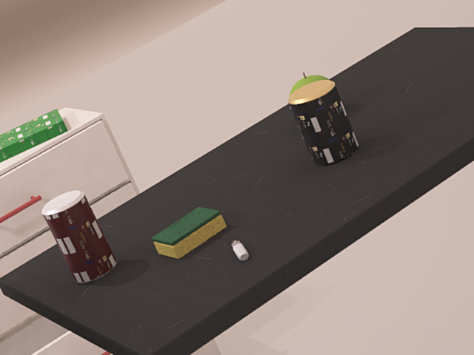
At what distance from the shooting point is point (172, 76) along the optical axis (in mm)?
5797

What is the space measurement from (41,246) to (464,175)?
1279mm

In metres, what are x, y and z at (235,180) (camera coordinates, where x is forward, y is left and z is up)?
(1.883, 0.002, -0.005)

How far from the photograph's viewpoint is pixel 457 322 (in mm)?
2703

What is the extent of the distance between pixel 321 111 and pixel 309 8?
4.280 meters

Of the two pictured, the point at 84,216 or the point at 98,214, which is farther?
the point at 98,214

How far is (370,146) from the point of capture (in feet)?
5.869

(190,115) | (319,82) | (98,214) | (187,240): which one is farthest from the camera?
(190,115)

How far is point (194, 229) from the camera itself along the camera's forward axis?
5.544 feet

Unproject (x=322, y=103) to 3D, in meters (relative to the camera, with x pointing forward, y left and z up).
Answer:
(1.748, -0.124, 0.107)

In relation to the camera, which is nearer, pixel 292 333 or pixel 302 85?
pixel 302 85

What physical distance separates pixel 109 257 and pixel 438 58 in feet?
2.238

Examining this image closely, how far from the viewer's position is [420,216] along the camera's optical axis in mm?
3282

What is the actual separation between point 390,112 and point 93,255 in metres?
0.524

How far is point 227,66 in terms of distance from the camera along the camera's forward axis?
5.563 m

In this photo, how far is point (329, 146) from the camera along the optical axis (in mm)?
1769

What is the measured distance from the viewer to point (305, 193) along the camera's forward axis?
1.722m
